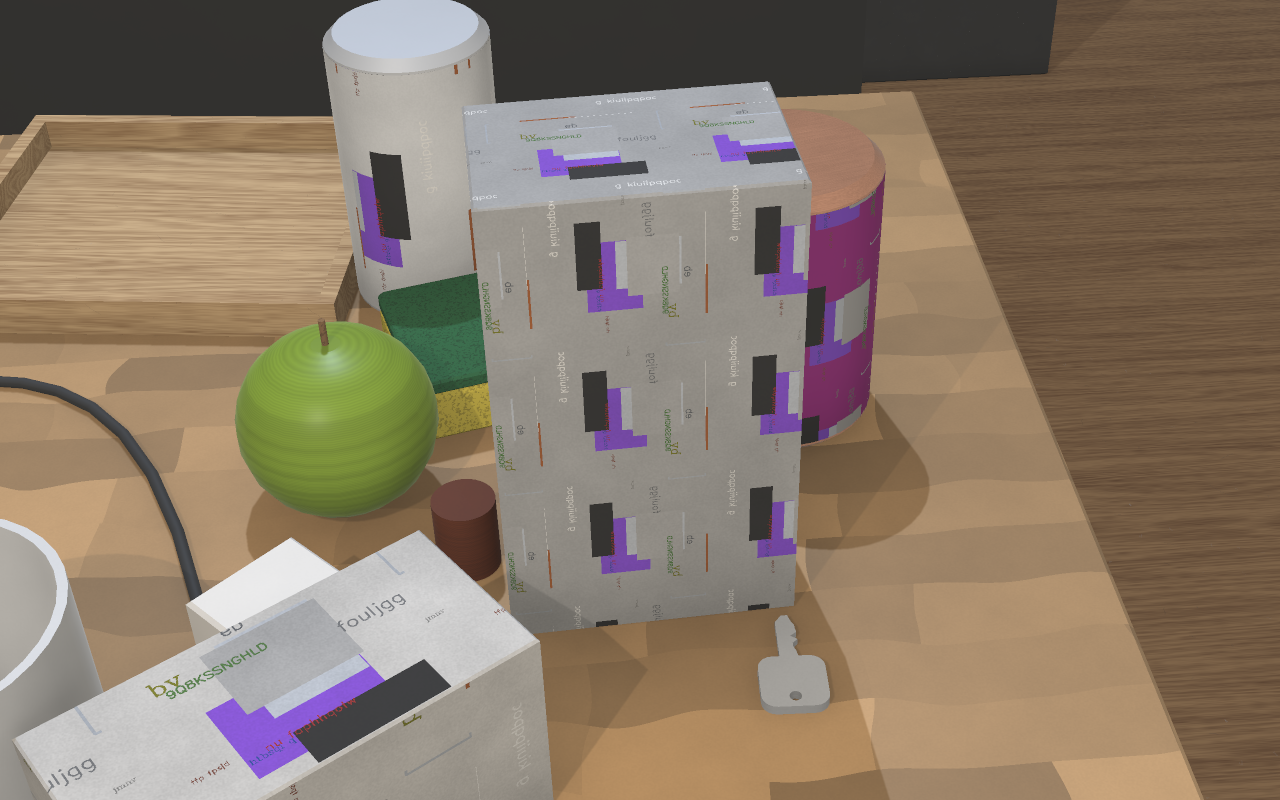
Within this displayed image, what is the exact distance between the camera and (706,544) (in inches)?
21.66

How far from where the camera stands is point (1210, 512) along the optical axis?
2.012m

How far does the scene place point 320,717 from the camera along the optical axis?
445 mm

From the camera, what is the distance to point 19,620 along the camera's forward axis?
1.689 feet

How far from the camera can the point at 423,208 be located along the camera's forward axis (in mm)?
677

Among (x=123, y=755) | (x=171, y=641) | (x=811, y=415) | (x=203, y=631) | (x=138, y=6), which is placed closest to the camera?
(x=123, y=755)

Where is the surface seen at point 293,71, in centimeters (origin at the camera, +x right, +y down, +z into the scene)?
(-21.9, -20.8, 106.4)

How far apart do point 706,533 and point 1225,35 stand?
2801 millimetres

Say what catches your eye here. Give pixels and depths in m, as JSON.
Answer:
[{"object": "can", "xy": [407, 136], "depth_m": 0.657}, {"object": "box", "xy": [643, 349], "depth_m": 0.500}]

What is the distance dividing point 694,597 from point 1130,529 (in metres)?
1.537

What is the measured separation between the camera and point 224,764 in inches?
17.03

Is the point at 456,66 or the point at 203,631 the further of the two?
the point at 456,66

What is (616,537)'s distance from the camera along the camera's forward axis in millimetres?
543

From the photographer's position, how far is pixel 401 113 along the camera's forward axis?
0.651 metres

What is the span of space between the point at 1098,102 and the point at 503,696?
2.591 m

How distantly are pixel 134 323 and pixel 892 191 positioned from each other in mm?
349

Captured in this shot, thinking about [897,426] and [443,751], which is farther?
[897,426]

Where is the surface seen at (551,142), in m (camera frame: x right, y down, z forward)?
(-0.026, -0.076, 0.494)
